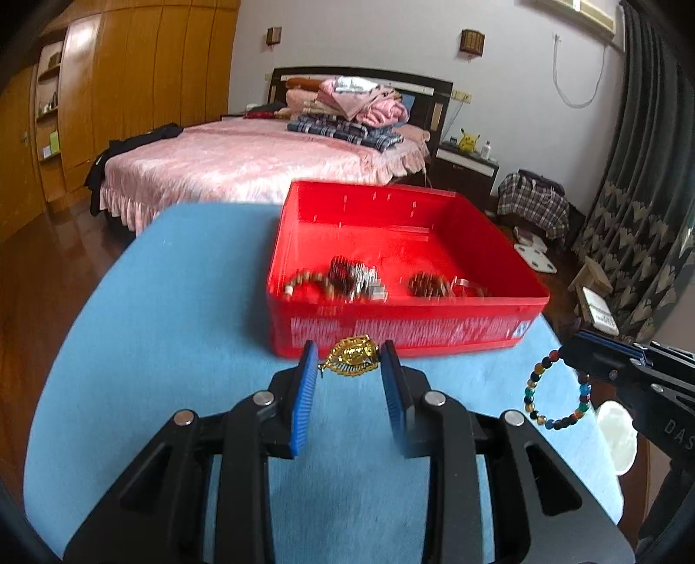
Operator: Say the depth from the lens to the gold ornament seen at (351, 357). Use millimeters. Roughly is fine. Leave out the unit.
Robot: 120
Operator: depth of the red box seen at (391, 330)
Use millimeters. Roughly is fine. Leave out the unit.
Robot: 185
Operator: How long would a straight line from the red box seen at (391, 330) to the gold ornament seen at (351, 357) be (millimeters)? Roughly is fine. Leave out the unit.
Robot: 71
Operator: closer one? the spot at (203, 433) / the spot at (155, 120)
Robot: spot at (203, 433)
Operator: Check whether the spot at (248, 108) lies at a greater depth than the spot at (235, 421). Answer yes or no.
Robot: yes
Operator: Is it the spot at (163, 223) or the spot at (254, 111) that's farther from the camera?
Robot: spot at (254, 111)
